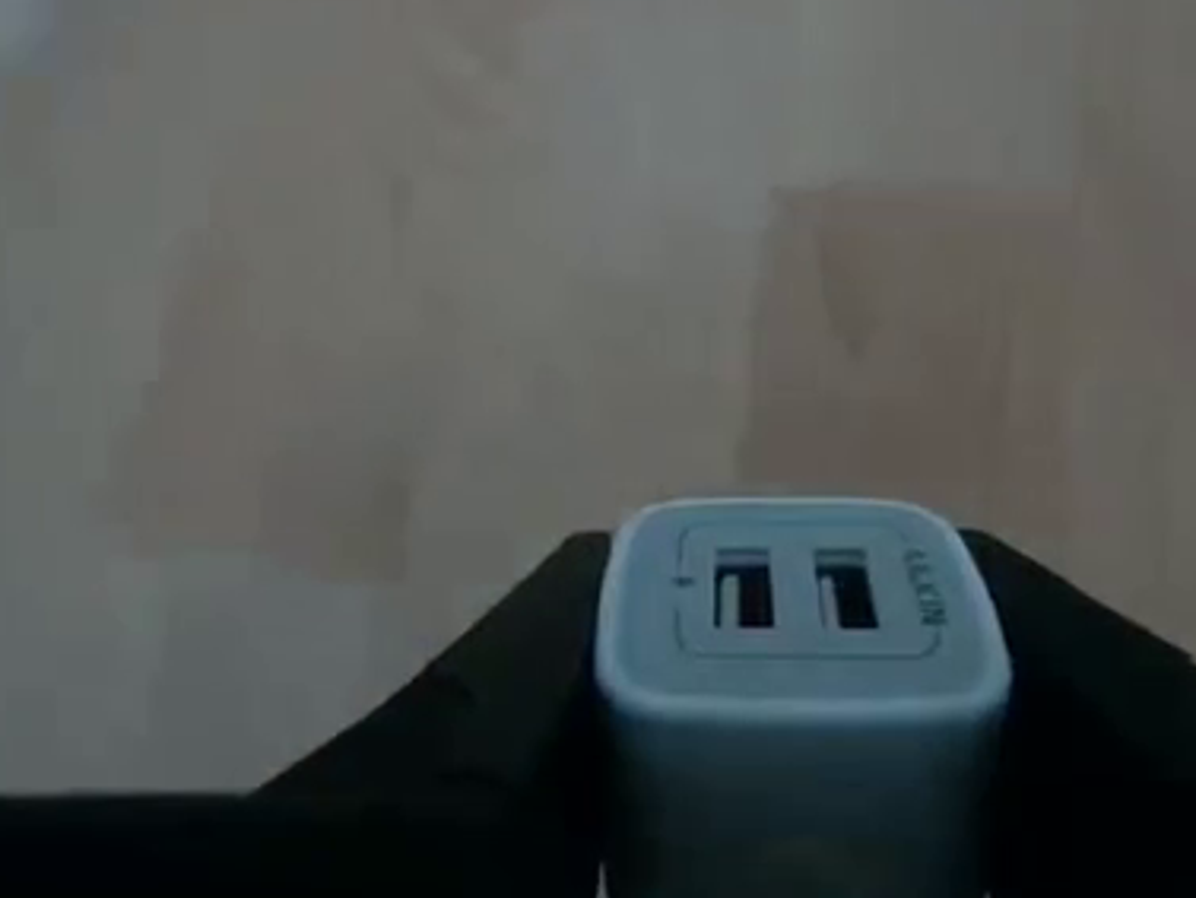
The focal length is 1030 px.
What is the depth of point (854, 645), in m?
0.074
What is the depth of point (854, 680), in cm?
7.2
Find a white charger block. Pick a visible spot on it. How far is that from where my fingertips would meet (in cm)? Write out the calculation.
Where the fingertips would meet: pixel (776, 572), depth ~ 10.9 cm
White charger block: pixel (801, 696), depth ~ 7.1 cm
Forward = object depth - fingertip depth = 7.1 - 10.9 = -3.8 cm
Right of the fingertips ~ -0.2 cm
Down from the fingertips ~ 0.2 cm
Distance = sqrt(forward**2 + right**2 + down**2) = sqrt((-3.8)**2 + (-0.2)**2 + 0.2**2) = 3.8 cm
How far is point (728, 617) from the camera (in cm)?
7.7
